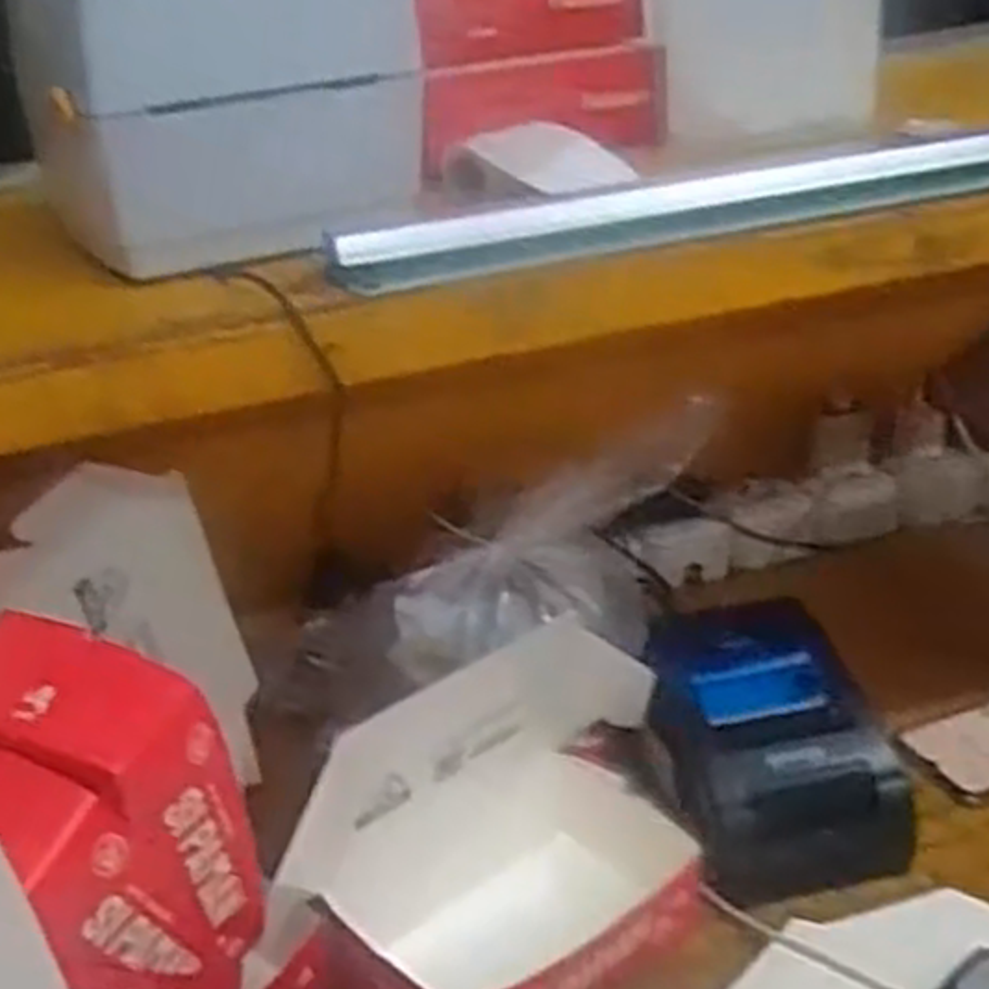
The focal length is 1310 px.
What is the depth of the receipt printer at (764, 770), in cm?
84.8
